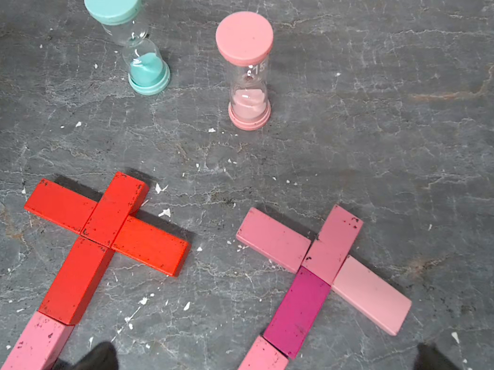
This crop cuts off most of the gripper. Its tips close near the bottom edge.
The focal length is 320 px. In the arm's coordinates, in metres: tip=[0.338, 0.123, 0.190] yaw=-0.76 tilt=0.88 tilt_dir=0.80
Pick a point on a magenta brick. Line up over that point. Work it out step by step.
Magenta brick: at (297, 313)
Going straight down, the gripper lands at: (267, 340)
Offset right in the image ≈ 0.023 m
Offset up in the image ≈ 0.018 m
Image right, in the arm's axes = (cos(yaw), sin(yaw)) = (cos(-0.76), sin(-0.76)) = (0.725, -0.689)
Image up, in the arm's axes = (-sin(yaw), cos(yaw)) = (0.689, 0.725)
Move = offset right × image right + offset up × image up = 0.023 × (0.725, -0.689) + 0.018 × (0.689, 0.725) = (0.029, -0.003) m
New position = tip + move = (0.338, 0.123) + (0.029, -0.003) = (0.367, 0.120) m
Distance to move = √(0.029² + (-0.003)²) = 0.029 m
Lined up before the move (within 0.02 m)? 0.029 ≥ 0.02, so no
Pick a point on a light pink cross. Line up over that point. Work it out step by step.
Light pink cross: at (323, 257)
Going straight down, the gripper lands at: (267, 340)
Offset right in the image ≈ 0.045 m
Offset up in the image ≈ 0.058 m
Image right, in the arm's axes = (cos(yaw), sin(yaw)) = (cos(-0.76), sin(-0.76)) = (0.725, -0.689)
Image up, in the arm's axes = (-sin(yaw), cos(yaw)) = (0.689, 0.725)
Move = offset right × image right + offset up × image up = 0.045 × (0.725, -0.689) + 0.058 × (0.689, 0.725) = (0.073, 0.011) m
New position = tip + move = (0.338, 0.123) + (0.073, 0.011) = (0.411, 0.134) m
Distance to move = √(0.073² + 0.011²) = 0.074 m
Lined up before the move (within 0.02 m)? 0.074 ≥ 0.02, so no
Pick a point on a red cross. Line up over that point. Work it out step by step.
Red cross: at (108, 227)
Going straight down, the gripper lands at: (267, 340)
Offset right in the image ≈ -0.138 m
Offset up in the image ≈ 0.081 m
Image right, in the arm's axes = (cos(yaw), sin(yaw)) = (cos(-0.76), sin(-0.76)) = (0.725, -0.689)
Image up, in the arm's axes = (-sin(yaw), cos(yaw)) = (0.689, 0.725)
Move = offset right × image right + offset up × image up = -0.138 × (0.725, -0.689) + 0.081 × (0.689, 0.725) = (-0.044, 0.154) m
New position = tip + move = (0.338, 0.123) + (-0.044, 0.154) = (0.294, 0.277) m
Distance to move = √((-0.044)² + 0.154²) = 0.160 m
Lined up before the move (within 0.02 m)? 0.160 ≥ 0.02, so no
